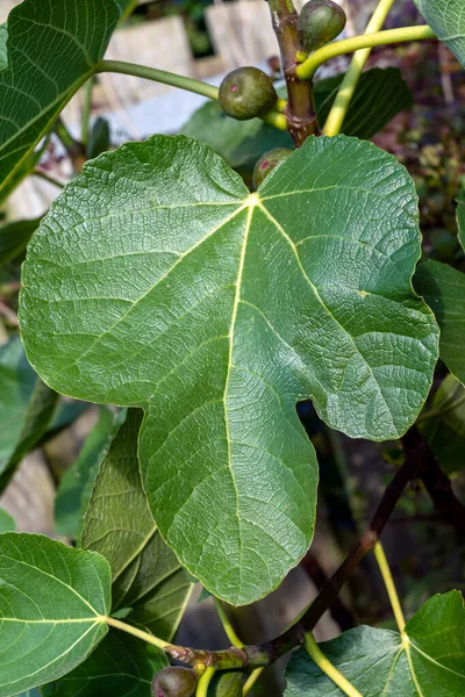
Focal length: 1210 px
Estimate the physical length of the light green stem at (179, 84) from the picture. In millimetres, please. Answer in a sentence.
In real life, the light green stem at (179, 84) is about 92 millimeters long.
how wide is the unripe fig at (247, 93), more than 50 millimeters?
No
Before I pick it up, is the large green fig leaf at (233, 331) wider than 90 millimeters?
Yes
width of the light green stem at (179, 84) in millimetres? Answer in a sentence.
A grasp on the light green stem at (179, 84) requires a jaw opening of about 5 millimeters.
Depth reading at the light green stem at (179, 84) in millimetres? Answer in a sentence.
The camera depth at the light green stem at (179, 84) is 572 millimeters.
